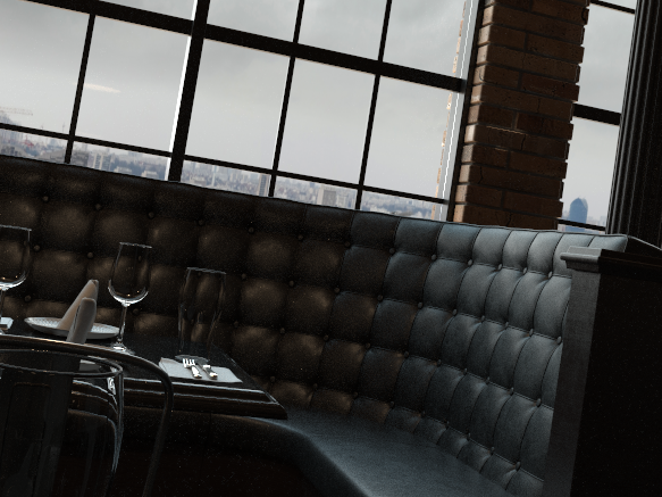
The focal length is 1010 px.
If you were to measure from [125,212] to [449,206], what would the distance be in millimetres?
1503

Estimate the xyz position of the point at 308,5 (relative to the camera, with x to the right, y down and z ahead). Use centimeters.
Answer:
(-10, -106, 437)

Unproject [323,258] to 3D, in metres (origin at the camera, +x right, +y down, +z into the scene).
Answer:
(-0.03, 0.04, 3.70)

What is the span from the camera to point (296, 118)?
438 centimetres

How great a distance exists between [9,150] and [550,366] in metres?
2.45

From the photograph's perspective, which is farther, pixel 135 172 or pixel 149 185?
pixel 135 172

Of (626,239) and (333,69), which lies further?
(333,69)

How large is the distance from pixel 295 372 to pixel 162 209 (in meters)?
0.75

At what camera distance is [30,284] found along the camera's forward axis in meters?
3.53

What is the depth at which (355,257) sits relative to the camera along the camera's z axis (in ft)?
12.0

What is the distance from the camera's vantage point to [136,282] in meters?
2.32

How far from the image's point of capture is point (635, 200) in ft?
11.0

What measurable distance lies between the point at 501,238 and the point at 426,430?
2.17 feet

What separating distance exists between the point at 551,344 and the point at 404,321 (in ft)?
2.79

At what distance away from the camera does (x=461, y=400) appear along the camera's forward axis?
3103mm

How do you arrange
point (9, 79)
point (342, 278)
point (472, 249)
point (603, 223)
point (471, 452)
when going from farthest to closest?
point (603, 223) → point (9, 79) → point (342, 278) → point (472, 249) → point (471, 452)

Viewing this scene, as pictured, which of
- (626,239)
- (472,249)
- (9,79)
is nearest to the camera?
(626,239)

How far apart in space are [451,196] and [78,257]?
1687mm

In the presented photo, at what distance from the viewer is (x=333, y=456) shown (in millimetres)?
2758

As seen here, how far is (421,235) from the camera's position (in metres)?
3.56

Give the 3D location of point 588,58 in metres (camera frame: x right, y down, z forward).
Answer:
(1.24, -0.91, 4.71)

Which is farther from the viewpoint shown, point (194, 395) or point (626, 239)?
point (626, 239)

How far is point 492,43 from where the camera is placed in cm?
439
